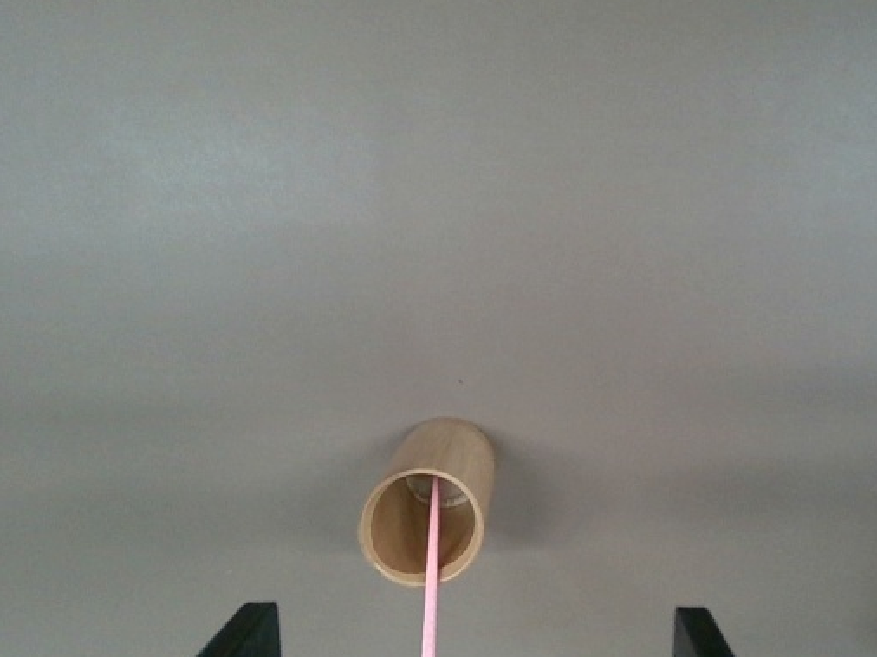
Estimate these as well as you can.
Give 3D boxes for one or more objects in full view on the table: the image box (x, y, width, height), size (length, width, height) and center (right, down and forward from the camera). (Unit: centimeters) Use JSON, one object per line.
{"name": "wooden cup", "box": [359, 418, 137, 168], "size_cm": [8.9, 7.8, 12.2], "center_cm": [-0.2, 11.7, 48.6]}

